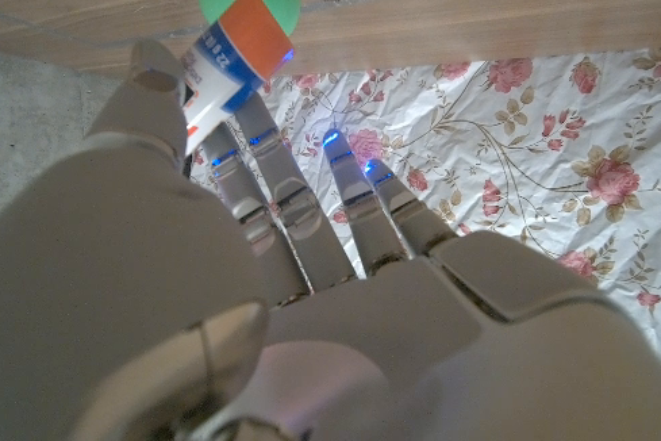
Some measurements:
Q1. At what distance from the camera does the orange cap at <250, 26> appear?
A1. 11.0 centimeters

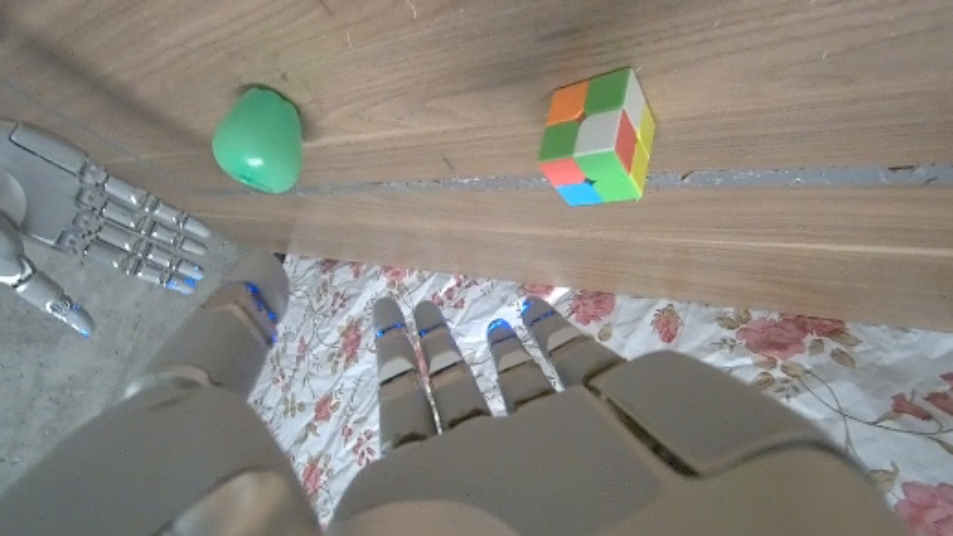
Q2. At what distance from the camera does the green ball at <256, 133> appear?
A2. 32.9 centimeters

